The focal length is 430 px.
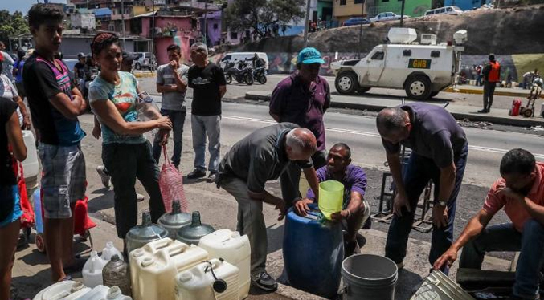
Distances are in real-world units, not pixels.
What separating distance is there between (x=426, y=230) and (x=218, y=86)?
3208 millimetres

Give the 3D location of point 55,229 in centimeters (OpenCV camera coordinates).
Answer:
(-154, 56, 308)

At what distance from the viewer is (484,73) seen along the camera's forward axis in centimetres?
1335

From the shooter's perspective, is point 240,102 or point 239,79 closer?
point 240,102

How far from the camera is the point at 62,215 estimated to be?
3068 mm

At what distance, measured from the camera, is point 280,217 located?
136 inches

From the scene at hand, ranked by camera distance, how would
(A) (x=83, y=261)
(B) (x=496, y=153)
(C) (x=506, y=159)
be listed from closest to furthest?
(C) (x=506, y=159) → (A) (x=83, y=261) → (B) (x=496, y=153)

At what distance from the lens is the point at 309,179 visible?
135 inches

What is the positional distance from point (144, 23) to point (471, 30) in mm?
36871

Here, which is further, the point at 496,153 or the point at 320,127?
the point at 496,153

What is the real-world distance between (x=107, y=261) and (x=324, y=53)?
37816mm

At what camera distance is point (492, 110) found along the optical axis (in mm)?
14438

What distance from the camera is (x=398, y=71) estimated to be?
16.8 m

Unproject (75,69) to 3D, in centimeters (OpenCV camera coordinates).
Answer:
(-550, -226, 1211)

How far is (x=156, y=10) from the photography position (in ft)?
196

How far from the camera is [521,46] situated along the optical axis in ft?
105

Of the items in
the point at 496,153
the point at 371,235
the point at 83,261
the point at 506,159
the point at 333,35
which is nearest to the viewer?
the point at 506,159

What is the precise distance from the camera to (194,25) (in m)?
55.8

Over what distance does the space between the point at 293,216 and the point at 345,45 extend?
123 feet

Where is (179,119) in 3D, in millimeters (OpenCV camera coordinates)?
(-1293, -422, 6066)

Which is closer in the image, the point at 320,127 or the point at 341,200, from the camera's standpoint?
the point at 341,200

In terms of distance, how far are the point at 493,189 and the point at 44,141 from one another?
321cm

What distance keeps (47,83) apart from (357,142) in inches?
286
